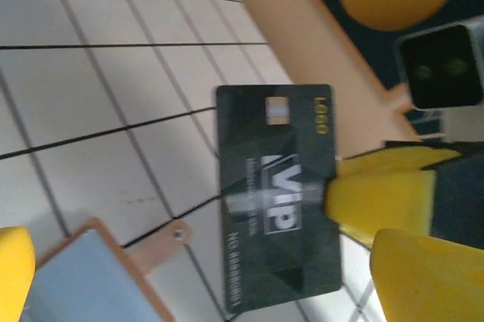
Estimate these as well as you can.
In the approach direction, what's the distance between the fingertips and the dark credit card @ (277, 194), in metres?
0.049 metres.
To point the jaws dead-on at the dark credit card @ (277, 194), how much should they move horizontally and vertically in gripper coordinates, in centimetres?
Right: 3.1 centimetres / down: 2.3 centimetres.
